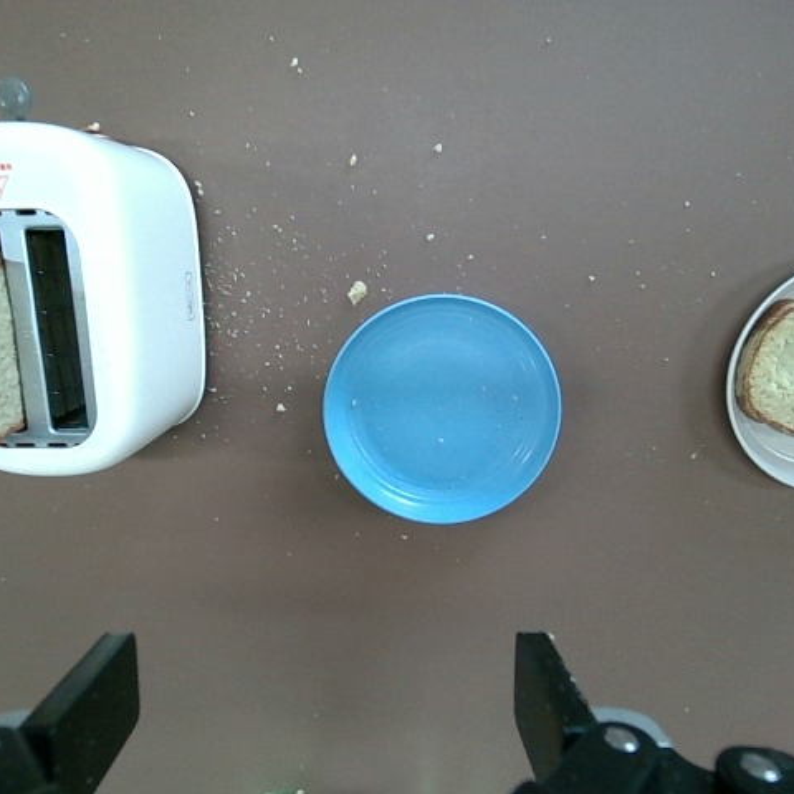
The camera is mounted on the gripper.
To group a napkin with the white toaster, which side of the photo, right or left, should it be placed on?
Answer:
left
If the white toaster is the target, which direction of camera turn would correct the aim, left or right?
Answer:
left
